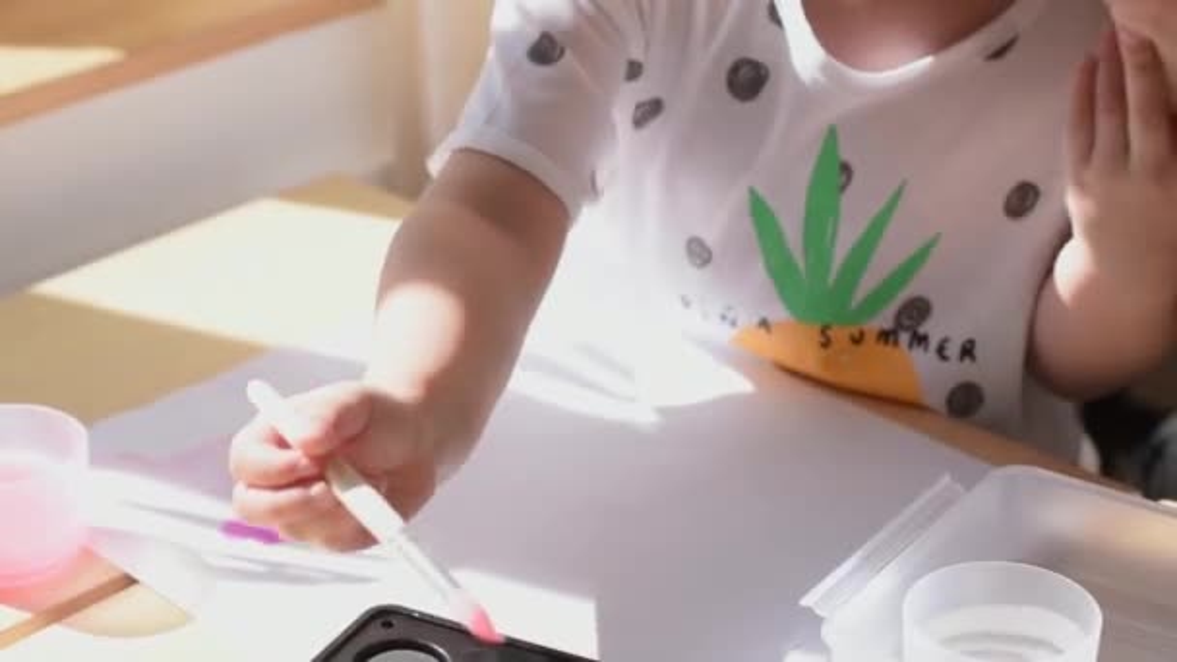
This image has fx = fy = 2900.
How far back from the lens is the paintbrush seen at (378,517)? 100.8 cm
